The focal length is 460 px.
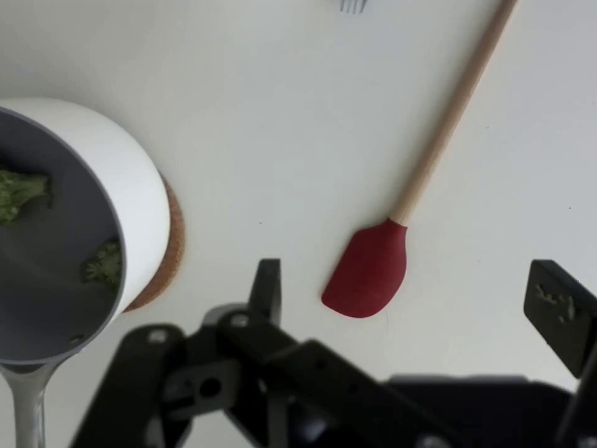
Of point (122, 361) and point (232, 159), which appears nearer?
point (122, 361)

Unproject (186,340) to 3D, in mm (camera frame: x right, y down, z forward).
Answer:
(-27, 29, 113)

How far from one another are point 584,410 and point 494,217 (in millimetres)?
368

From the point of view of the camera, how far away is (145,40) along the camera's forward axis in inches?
15.77

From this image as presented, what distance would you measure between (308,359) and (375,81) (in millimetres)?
340

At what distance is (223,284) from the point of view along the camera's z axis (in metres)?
0.463

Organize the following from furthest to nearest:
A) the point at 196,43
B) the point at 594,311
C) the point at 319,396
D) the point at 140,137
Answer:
1. the point at 140,137
2. the point at 196,43
3. the point at 594,311
4. the point at 319,396

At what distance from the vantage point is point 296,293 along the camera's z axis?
458mm

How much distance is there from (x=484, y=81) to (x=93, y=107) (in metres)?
0.346

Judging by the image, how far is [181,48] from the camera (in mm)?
400

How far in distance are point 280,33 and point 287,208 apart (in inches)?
6.01

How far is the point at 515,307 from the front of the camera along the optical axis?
0.440 metres

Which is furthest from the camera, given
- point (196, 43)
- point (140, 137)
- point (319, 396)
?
point (140, 137)

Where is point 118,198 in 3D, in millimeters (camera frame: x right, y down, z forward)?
(-124, -17, 321)

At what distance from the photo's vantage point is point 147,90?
1.355ft

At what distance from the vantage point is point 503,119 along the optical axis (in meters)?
0.389

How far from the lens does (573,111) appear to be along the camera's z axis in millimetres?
381

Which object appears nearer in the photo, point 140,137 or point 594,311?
point 594,311

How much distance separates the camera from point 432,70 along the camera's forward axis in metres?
0.384

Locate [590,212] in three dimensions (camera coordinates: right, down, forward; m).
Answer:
(0.266, -0.010, 0.405)

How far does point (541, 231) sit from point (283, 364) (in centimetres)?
39.6

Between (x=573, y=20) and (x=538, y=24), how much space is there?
2.7 cm
